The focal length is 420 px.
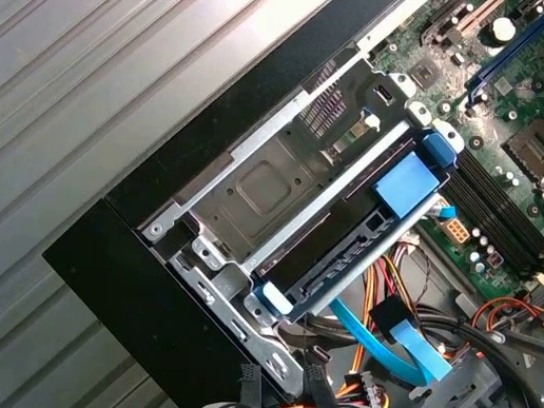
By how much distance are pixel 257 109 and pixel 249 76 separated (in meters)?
0.015

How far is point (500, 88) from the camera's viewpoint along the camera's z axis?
0.363 m

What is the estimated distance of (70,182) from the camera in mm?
344

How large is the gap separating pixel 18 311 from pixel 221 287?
9.30 inches

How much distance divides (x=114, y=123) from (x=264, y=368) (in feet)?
0.841

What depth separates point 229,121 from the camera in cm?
17.9

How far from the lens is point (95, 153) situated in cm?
34.7

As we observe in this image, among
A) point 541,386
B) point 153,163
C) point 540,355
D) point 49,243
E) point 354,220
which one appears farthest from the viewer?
point 49,243

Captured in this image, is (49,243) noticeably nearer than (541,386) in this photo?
No

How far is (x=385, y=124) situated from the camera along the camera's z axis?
0.231 metres

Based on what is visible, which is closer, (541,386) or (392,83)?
(392,83)

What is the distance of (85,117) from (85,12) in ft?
0.299

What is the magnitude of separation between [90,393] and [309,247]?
0.833ft

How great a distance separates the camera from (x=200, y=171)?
6.99 inches

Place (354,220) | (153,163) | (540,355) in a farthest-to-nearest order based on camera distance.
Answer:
(540,355) > (354,220) > (153,163)

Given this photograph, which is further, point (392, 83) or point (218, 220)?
point (218, 220)

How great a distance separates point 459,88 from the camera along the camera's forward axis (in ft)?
1.178

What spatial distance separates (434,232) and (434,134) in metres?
0.171

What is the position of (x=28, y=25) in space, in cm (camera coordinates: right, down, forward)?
(-20.6, -15.1, 35.0)

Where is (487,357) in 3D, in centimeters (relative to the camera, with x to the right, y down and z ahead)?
(15.1, 10.8, 29.1)

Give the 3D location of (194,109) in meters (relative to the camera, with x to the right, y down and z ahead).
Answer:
(-0.066, -0.081, 0.357)

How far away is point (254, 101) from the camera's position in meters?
0.181

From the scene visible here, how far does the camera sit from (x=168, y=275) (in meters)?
0.172
